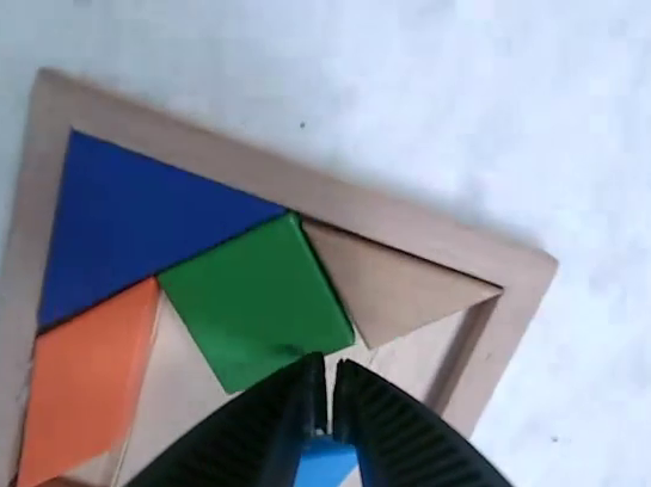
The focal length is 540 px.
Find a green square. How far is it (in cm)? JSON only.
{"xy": [257, 303], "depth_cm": 12.6}
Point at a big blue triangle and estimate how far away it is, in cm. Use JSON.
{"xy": [126, 227], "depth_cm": 12.2}
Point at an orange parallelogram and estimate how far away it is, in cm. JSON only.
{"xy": [83, 383], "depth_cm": 13.5}
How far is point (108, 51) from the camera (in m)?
0.113
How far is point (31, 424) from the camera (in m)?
0.140
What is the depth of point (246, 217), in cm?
12.0
